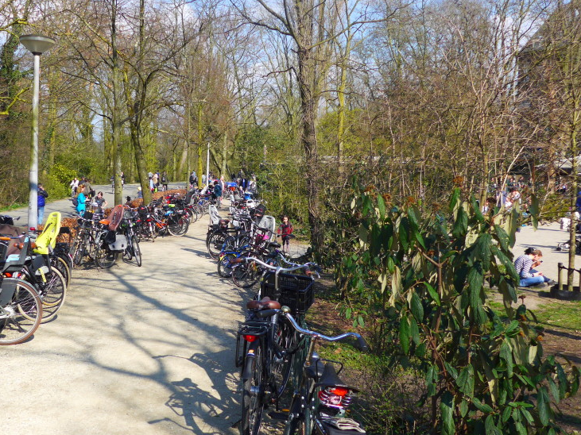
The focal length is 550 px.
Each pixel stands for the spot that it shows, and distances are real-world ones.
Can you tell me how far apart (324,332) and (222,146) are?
33.8m

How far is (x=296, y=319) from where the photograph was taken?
514cm

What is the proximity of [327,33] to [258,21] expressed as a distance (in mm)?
8000

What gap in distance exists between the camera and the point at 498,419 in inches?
119

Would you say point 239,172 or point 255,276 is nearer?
point 255,276

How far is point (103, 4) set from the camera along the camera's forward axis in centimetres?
1526

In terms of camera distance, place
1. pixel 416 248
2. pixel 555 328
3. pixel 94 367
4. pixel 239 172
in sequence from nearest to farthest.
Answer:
1. pixel 416 248
2. pixel 94 367
3. pixel 555 328
4. pixel 239 172

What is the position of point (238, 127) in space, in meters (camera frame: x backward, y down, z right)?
(-37.35, -6.17, -3.60)

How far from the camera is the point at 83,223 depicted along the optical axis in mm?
10351

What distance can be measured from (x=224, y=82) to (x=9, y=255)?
2900 centimetres

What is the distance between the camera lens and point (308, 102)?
9.26 metres

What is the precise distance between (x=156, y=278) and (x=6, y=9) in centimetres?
1263

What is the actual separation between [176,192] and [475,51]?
16388 millimetres

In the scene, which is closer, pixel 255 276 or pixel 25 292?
pixel 25 292

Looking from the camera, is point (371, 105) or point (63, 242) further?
point (371, 105)

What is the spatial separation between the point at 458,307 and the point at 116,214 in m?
8.22

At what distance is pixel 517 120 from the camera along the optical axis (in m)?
6.47

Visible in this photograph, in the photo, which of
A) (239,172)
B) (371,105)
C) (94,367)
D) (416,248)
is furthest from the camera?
(239,172)

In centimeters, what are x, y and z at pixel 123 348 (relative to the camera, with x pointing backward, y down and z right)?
(-581, 139, -178)

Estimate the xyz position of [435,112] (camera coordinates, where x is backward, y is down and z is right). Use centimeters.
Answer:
(-684, -129, 176)

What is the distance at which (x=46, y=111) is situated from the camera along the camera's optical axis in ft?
80.7

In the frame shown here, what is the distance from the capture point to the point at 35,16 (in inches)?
666

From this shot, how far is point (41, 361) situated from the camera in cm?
524
